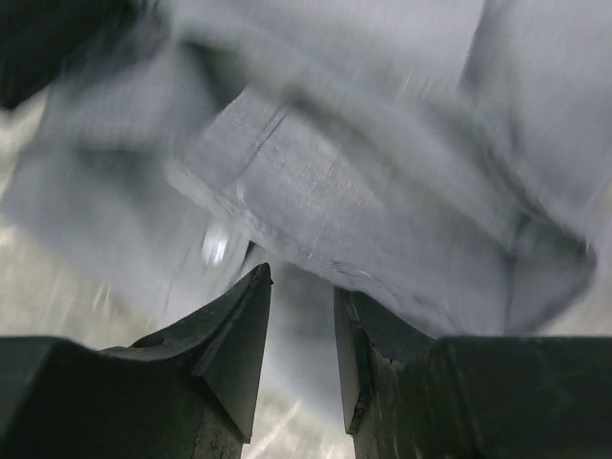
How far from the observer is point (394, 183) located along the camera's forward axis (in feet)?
0.559

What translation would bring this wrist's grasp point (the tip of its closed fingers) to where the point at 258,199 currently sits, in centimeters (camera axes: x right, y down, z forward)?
(-1.9, -3.1, 1.8)

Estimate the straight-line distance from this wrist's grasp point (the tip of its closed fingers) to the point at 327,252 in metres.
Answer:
0.019

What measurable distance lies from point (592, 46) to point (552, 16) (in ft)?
0.063

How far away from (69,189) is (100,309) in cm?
9.8

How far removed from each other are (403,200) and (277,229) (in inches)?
2.28

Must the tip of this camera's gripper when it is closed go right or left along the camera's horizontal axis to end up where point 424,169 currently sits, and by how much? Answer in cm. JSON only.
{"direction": "right", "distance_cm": 5.4}

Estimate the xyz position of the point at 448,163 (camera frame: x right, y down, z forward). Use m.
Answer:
(0.059, -0.028, 0.164)

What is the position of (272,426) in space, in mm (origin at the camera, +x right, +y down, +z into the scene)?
(-28, 135, 254)

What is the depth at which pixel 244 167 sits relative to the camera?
17.0cm

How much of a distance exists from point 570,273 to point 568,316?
30mm

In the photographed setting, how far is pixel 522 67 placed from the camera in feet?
0.499

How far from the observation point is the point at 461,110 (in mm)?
162

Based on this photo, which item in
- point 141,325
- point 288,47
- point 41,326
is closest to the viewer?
point 288,47

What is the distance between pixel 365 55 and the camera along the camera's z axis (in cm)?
16.7

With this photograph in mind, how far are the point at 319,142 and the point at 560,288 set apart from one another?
0.122 m

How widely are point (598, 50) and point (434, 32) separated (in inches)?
2.45

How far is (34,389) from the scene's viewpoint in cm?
3.2

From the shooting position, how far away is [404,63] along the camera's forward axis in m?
0.164

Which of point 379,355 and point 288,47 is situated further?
point 288,47

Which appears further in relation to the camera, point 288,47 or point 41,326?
point 41,326

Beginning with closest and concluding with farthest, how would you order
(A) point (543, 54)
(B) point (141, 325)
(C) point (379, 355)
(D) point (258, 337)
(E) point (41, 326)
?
(C) point (379, 355), (D) point (258, 337), (A) point (543, 54), (B) point (141, 325), (E) point (41, 326)

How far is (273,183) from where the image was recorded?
168mm

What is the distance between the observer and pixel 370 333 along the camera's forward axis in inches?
3.16

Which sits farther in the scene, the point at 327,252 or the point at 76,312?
the point at 76,312

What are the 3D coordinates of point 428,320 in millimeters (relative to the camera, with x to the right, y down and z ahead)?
(50, 40, 163)

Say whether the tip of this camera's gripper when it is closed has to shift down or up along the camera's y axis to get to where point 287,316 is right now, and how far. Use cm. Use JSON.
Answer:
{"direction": "down", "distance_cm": 3.0}
